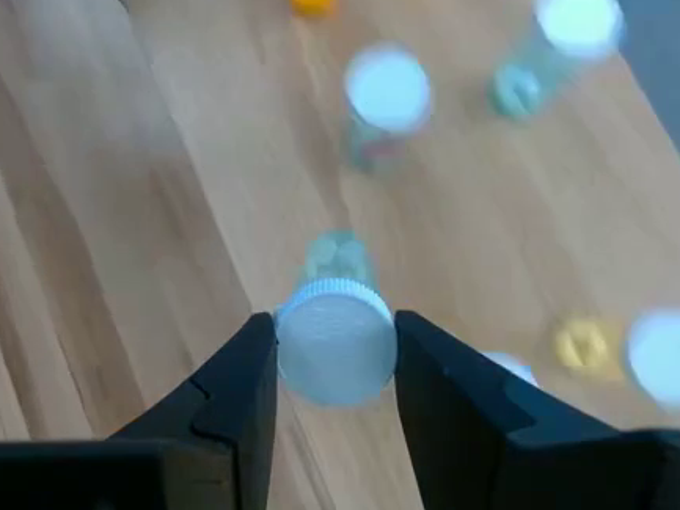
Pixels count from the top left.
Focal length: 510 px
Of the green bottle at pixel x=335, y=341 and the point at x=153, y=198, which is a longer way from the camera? the point at x=153, y=198
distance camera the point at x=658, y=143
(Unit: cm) Roughly 22.6 cm from the viewpoint.
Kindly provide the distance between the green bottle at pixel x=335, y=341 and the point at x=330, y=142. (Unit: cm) It's about 13.5 cm.
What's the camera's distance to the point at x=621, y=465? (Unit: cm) Roughly 4.4 cm.
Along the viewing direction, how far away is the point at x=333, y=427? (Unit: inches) The point at x=333, y=427 sits about 8.4 in away.
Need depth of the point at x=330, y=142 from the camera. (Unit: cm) 22.1 cm from the camera.
